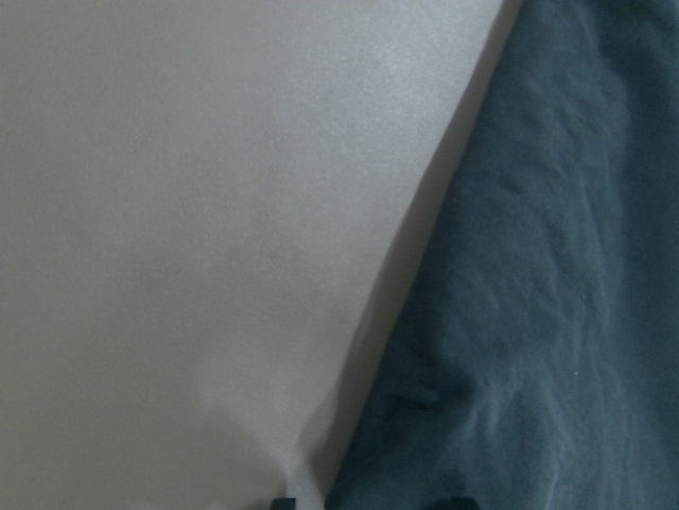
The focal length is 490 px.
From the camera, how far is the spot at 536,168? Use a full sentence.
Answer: The spot at 536,168 lies at roughly 17.5 cm from the camera.
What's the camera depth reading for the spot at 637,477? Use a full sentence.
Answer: The image puts the spot at 637,477 at a depth of 22.0 cm.
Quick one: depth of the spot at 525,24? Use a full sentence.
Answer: In camera coordinates, the spot at 525,24 has a depth of 18.2 cm.
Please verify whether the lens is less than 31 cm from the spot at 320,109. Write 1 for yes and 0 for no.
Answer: 1
